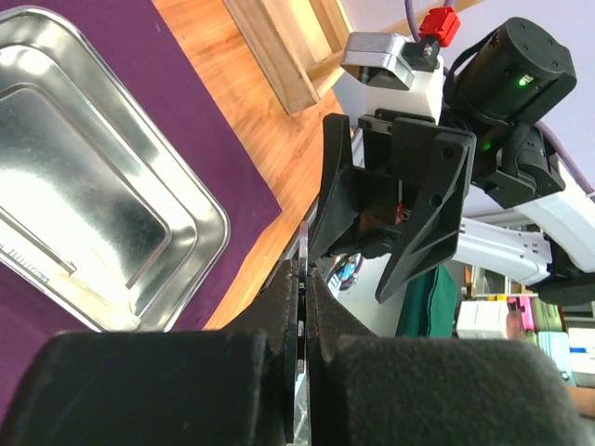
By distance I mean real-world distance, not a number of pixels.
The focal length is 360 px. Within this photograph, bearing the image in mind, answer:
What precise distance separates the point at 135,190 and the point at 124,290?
3.66 inches

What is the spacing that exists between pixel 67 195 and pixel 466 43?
61.9cm

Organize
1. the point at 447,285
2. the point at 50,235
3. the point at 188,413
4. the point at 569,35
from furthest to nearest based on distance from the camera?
the point at 447,285, the point at 569,35, the point at 50,235, the point at 188,413

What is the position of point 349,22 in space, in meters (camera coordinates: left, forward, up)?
(-0.083, 0.652, 0.369)

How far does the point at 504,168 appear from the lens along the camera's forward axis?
0.320 meters

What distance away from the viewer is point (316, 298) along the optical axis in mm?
103

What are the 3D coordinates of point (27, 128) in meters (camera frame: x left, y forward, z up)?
(0.213, 0.277, 0.075)

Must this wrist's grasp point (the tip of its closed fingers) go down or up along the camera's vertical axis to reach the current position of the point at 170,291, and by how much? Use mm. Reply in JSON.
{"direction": "down", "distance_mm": 43}

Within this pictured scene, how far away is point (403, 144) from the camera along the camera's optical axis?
10.61 inches

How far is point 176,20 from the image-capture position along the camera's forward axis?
40.6 cm

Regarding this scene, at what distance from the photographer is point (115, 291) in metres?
0.308

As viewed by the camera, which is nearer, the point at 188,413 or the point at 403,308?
the point at 188,413

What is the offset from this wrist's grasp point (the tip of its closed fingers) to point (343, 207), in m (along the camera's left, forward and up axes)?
(-0.036, 0.166, 0.035)

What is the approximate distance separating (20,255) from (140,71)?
207 mm

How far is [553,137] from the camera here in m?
0.361

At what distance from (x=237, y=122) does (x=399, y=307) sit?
0.524 m

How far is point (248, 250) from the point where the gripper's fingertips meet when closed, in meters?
0.293

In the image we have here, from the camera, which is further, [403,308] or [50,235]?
[403,308]

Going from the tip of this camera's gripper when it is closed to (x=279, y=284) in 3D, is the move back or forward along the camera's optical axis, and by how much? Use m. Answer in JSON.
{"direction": "back", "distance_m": 0.035}

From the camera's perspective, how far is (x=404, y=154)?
0.274 meters

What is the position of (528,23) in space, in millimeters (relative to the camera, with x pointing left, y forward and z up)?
(-173, 276, 156)

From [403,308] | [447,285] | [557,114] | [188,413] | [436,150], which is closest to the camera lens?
[188,413]

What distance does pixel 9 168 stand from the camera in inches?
10.42

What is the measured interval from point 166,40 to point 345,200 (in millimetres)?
268

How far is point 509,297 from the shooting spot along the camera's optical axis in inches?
163.68

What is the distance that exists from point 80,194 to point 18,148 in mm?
53

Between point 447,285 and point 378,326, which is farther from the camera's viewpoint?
point 447,285
